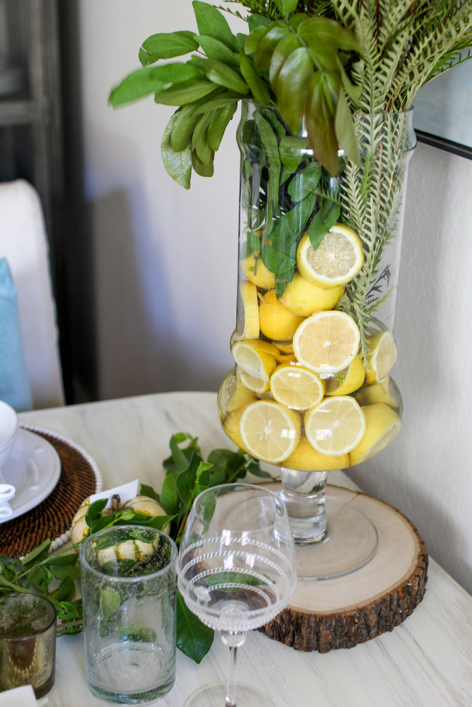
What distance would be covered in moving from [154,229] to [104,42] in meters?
0.50

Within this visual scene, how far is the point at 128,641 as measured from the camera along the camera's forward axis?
57 cm

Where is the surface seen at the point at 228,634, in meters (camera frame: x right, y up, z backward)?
(-0.01, -0.21, -0.50)

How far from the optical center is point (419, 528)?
0.84 metres

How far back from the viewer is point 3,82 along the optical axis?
6.13 ft

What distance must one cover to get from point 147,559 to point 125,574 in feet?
0.07

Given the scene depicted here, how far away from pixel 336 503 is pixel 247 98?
47cm

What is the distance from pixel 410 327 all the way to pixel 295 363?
26 cm

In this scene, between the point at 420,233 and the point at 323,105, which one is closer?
the point at 323,105

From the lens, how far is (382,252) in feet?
2.00

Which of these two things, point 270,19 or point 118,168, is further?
point 118,168

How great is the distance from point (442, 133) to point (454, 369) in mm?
252

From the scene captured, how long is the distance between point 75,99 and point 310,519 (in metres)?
1.67

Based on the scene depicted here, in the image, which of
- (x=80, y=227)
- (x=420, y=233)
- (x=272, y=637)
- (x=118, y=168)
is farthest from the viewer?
(x=80, y=227)

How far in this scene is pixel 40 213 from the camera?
51.4 inches

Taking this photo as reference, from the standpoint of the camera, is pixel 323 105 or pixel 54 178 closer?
pixel 323 105

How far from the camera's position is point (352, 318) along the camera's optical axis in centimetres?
59

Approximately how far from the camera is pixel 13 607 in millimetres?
570

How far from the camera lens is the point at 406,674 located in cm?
61

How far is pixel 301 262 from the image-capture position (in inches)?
22.7

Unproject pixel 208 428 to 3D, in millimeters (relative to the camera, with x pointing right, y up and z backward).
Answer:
(-41, -111, -998)

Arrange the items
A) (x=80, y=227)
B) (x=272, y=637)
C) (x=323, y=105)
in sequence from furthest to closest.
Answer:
1. (x=80, y=227)
2. (x=272, y=637)
3. (x=323, y=105)

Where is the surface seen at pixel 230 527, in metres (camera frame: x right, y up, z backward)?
(0.00, -0.14, -0.54)
